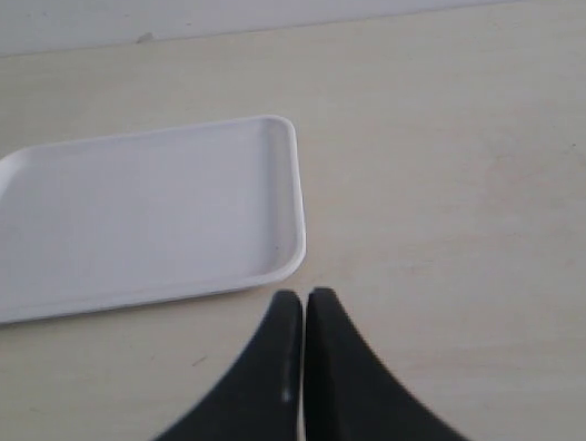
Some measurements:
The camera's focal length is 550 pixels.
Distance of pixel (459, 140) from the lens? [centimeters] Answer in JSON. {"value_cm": 43.2}
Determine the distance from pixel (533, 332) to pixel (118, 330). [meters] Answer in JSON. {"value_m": 0.235}
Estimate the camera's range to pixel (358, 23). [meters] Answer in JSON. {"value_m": 0.628}
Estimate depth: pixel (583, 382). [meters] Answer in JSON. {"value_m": 0.270}
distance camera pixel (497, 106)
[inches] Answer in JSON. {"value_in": 18.2}
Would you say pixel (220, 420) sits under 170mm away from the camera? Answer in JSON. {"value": true}
